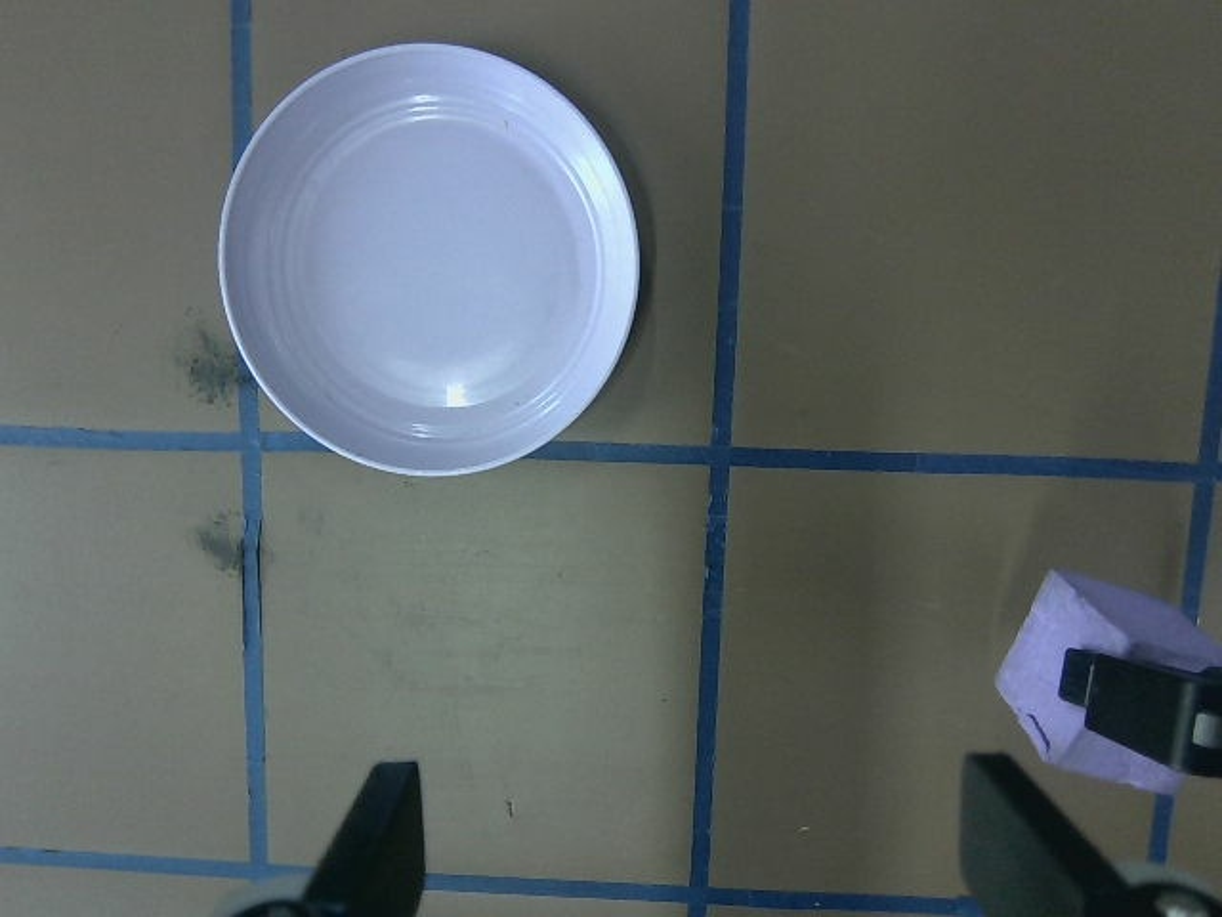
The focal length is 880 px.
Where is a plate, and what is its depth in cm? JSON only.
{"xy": [430, 258], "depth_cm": 43.3}
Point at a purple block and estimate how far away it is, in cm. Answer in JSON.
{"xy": [1043, 660], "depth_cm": 37.9}
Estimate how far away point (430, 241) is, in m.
0.432
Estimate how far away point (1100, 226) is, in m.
0.421
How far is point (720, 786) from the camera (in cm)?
46.4
